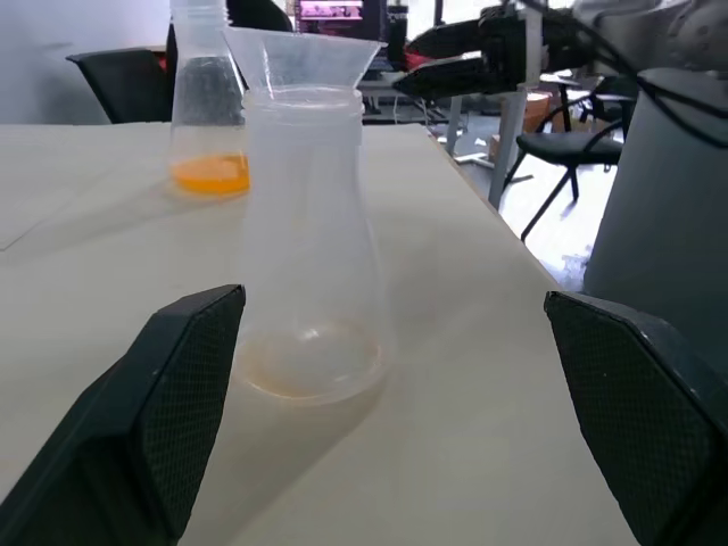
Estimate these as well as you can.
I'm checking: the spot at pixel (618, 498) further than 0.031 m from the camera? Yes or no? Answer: yes
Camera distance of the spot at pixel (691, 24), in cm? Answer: 29.2 cm
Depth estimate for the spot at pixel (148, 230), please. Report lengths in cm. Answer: 38.5 cm
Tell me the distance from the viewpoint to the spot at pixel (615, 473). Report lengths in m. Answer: 0.074 m
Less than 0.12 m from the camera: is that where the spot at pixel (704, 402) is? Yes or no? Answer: yes
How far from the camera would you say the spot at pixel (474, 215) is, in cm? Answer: 43.8 cm
